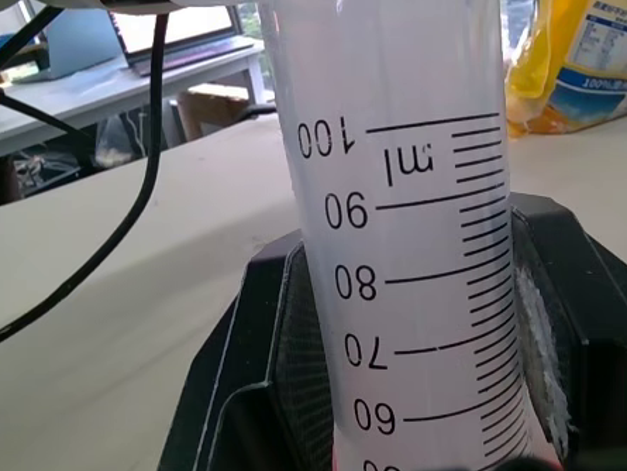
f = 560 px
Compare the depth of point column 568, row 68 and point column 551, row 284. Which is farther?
Point column 568, row 68.

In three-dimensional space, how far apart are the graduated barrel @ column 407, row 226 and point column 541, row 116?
Approximately 46.6 cm.

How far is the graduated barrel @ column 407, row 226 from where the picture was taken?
Approximately 7.3 cm.

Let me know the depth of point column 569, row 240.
Approximately 6.9 cm.

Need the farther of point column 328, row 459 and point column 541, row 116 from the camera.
Point column 541, row 116.

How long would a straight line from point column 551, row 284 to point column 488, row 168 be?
Approximately 1.8 cm.

